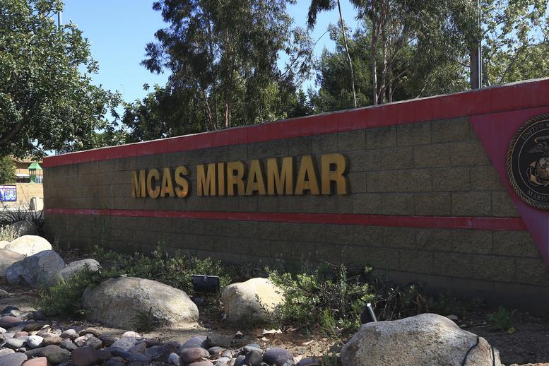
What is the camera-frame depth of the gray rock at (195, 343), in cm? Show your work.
Edge pixels: (180, 345), (207, 343)
Physical span parallel to the image plane ~ 25.4 cm
Span in pixels = sqrt((207 - 180)**2 + (345 - 343)**2) = 27 px
Focal length ~ 590 px
Distance = focal length * physical span / span in pixels = 590 * 25.4 / 27 = 555.0 cm
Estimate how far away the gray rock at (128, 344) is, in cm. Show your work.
Edge pixels: (110, 347), (142, 340)
Physical span parallel to the image plane ~ 31.9 cm
Span in pixels = sqrt((142 - 110)**2 + (347 - 340)**2) = 33 px
Distance = focal length * physical span / span in pixels = 590 * 31.9 / 33 = 570.3 cm
